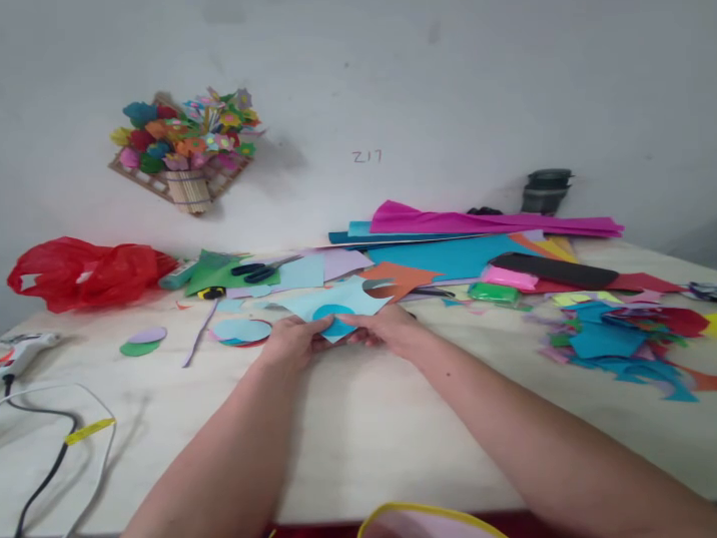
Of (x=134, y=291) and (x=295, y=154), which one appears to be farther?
(x=295, y=154)

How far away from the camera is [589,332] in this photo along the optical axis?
0.395 metres

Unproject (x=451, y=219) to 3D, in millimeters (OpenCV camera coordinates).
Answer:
(207, -149, 799)

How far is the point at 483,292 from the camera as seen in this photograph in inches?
20.79

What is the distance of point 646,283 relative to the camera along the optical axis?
0.550 meters

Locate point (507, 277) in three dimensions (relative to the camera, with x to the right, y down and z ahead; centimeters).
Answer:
(23.3, 2.1, 55.4)

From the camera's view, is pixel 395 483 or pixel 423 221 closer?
pixel 395 483

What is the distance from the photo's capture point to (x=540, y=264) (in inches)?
23.71

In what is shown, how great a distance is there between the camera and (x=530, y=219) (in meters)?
0.795

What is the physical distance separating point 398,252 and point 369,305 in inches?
12.58

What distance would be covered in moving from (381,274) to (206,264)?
422mm

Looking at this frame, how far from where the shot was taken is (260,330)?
45.0cm

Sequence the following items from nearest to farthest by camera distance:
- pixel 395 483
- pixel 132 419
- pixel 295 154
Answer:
pixel 395 483
pixel 132 419
pixel 295 154

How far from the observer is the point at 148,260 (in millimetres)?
581

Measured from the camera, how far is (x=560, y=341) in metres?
0.426

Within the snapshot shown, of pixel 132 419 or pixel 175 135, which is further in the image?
pixel 175 135

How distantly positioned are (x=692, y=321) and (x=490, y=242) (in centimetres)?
38.7

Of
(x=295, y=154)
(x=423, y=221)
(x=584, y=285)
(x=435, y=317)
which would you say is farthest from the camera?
(x=423, y=221)

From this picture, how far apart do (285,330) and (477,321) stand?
279mm

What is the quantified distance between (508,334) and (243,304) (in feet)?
1.360

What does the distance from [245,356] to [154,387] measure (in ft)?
0.397

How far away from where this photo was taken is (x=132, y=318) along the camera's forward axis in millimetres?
503

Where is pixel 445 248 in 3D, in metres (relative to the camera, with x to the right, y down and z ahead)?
(0.179, -0.055, 0.722)
